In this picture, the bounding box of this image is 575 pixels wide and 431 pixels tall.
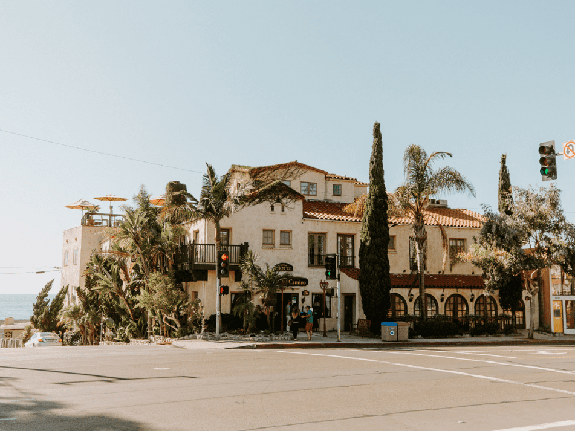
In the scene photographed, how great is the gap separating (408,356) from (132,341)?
60.6 feet

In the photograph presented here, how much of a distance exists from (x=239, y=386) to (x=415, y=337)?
785 inches

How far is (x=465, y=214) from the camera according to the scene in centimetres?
4001

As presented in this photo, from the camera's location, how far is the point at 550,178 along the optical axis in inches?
535

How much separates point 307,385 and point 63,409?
5.14 meters

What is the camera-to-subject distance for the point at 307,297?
32087mm

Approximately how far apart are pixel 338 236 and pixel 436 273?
748 centimetres

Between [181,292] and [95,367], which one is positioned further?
[181,292]

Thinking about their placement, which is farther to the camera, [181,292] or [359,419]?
[181,292]

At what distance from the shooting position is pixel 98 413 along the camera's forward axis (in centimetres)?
882

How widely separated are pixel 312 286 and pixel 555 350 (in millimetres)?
13609

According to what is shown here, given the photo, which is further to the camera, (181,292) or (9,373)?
(181,292)

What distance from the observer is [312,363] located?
53.4ft

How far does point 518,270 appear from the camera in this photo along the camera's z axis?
29.1m

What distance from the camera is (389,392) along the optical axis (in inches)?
443

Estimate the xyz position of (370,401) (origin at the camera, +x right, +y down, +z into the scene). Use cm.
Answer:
(158, 354, 1031)

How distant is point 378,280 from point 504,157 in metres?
13.1

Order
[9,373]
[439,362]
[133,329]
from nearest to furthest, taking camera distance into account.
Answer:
[9,373] → [439,362] → [133,329]

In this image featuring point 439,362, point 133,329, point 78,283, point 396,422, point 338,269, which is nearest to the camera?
point 396,422

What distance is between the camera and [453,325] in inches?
1214

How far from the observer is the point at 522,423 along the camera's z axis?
8.74 metres

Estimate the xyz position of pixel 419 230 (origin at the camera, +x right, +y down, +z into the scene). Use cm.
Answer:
(749, 83, 3067)

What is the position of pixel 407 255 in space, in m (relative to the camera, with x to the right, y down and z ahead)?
(7.97, 2.64, 35.73)
